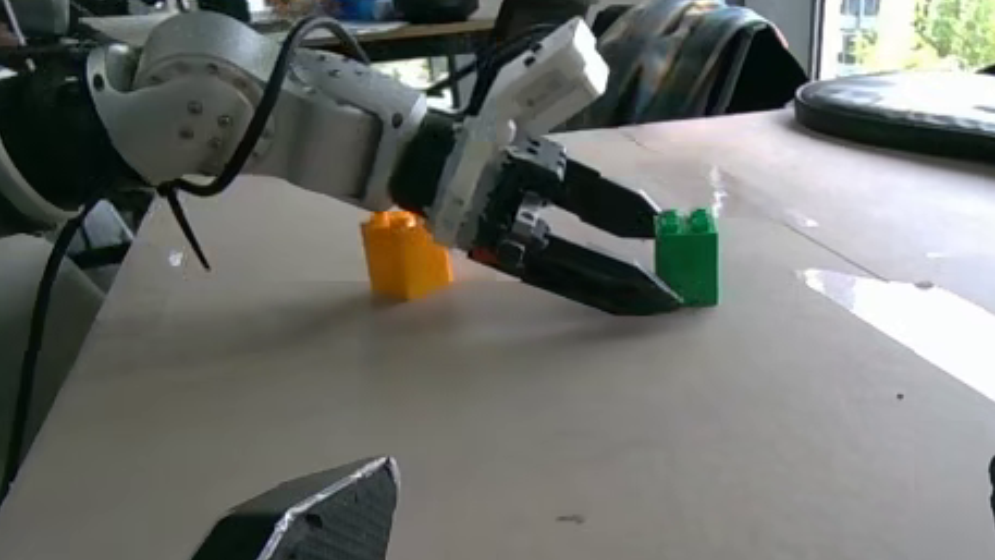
Q1. Which word wrongly describes where the yellow cube located at x=406, y=260 is relative to the green cube located at x=686, y=238, right or left?
A1. Right

Q2. Packing a shelf left to right in the order shown in the photo, does the yellow cube located at x=406, y=260 go in before or after the green cube located at x=686, y=238?
A2. Before

